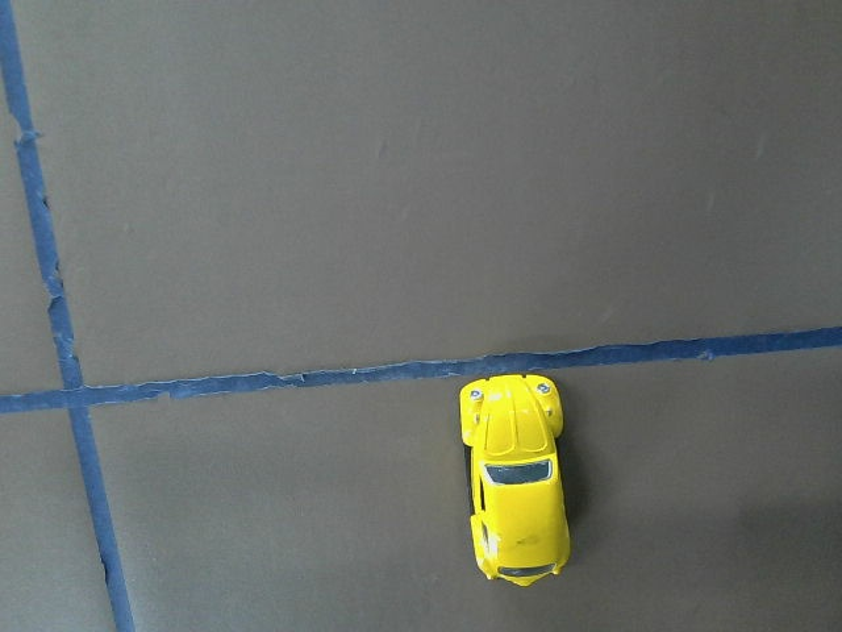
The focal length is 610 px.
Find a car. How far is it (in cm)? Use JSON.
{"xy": [513, 418], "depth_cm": 27.8}
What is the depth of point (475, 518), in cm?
29.6
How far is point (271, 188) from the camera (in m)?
0.284
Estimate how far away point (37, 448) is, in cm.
30.8
